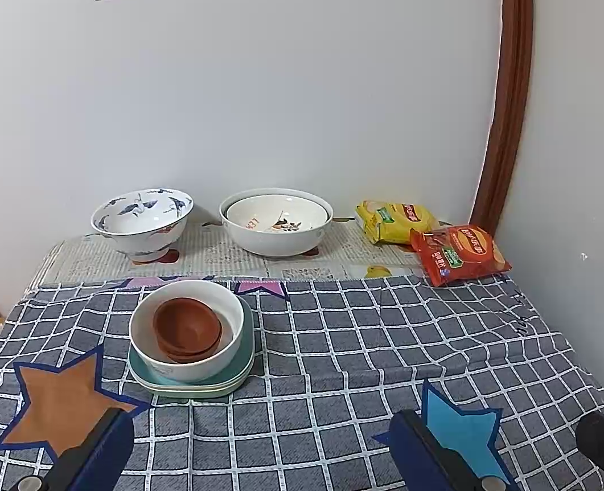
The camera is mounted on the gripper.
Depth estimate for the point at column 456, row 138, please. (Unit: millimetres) 744 mm.
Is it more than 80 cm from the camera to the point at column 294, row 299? No.
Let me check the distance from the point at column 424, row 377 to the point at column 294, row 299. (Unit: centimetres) 21.3 cm.
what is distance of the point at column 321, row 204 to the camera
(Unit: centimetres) 65.5 cm.
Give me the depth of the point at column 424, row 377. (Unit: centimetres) 38.4 cm.
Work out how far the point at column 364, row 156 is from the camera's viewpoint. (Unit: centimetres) 72.2 cm.
